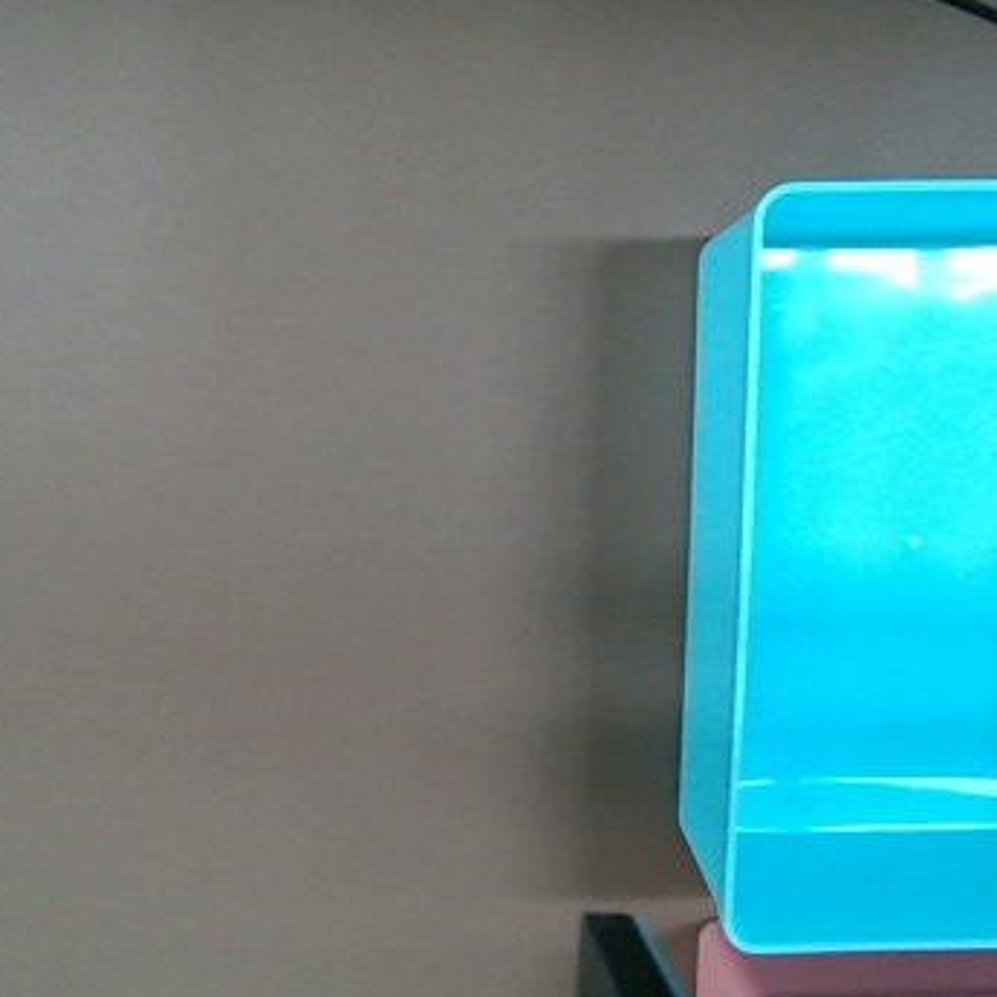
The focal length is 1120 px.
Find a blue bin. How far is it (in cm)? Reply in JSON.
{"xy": [972, 585], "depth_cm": 55.1}
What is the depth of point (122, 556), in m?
0.55
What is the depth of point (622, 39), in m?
0.51
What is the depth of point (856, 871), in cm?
53.3
